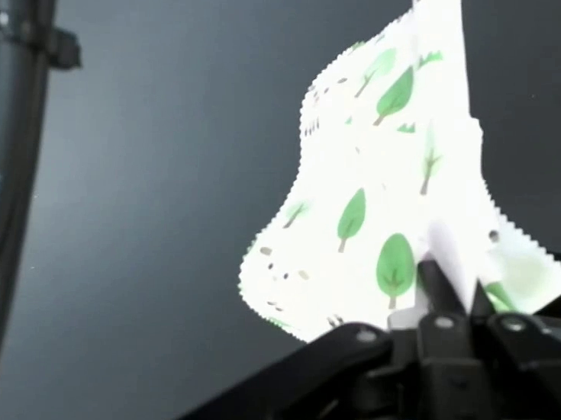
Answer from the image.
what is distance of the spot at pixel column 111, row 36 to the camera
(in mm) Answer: 393 mm
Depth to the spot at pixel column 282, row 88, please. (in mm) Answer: 394 mm
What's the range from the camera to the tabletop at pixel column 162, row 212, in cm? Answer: 43.7 cm
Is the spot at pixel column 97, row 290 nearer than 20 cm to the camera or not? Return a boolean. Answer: false
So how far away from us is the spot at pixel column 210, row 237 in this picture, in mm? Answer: 441 mm
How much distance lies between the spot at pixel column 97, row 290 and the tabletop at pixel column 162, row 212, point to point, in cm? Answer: 9.2 cm
